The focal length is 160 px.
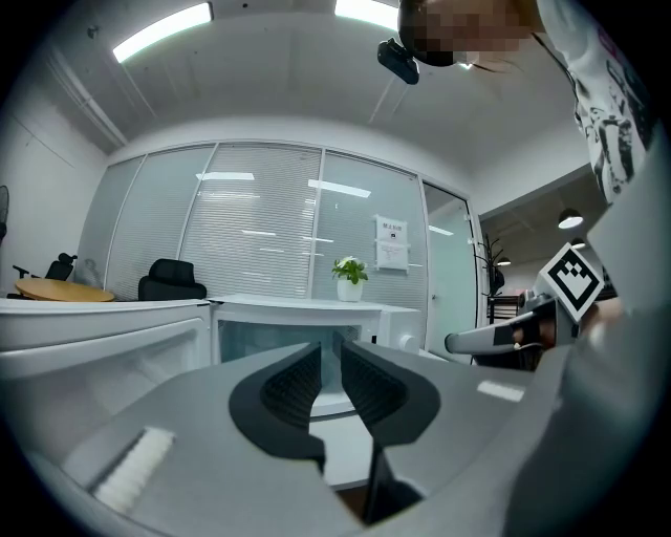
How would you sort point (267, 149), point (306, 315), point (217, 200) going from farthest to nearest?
1. point (267, 149)
2. point (217, 200)
3. point (306, 315)

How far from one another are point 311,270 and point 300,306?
87.0cm

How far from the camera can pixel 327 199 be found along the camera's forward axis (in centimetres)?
127.8

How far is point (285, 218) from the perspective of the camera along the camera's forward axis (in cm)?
117.4

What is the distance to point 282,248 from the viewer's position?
113.7 cm

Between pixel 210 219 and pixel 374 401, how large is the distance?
145.9cm

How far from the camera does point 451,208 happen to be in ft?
5.592

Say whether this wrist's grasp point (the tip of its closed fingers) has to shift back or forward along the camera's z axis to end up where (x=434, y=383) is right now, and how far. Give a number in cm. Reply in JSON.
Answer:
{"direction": "back", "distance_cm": 5.9}

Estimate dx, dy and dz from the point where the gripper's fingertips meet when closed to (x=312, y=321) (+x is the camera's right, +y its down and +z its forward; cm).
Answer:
(-4.6, 5.2, 17.8)

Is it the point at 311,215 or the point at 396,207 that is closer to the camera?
the point at 311,215

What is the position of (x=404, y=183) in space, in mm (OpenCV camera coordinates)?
(770, -897, 1508)

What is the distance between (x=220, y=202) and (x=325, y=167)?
0.968m

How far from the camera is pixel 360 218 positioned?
4.328 ft

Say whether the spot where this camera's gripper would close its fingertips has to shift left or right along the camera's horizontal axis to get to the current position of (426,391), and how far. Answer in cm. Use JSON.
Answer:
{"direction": "right", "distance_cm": 2.9}

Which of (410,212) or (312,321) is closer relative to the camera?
(312,321)

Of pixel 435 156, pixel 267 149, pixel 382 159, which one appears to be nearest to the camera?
pixel 267 149

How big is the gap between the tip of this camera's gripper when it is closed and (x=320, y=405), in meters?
0.288

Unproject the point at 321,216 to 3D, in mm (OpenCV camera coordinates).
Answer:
(-94, -399, 1243)

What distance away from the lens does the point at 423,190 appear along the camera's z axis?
5.025 ft

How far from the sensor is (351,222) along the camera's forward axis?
1295 millimetres

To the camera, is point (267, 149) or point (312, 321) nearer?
point (312, 321)

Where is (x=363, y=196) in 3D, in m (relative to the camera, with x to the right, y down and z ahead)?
(0.278, -0.634, 1.363)

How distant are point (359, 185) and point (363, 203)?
0.669 feet

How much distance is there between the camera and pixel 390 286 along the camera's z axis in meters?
1.293

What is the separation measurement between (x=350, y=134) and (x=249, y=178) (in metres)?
1.194

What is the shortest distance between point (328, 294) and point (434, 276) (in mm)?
1125

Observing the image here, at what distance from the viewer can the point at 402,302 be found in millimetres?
1300
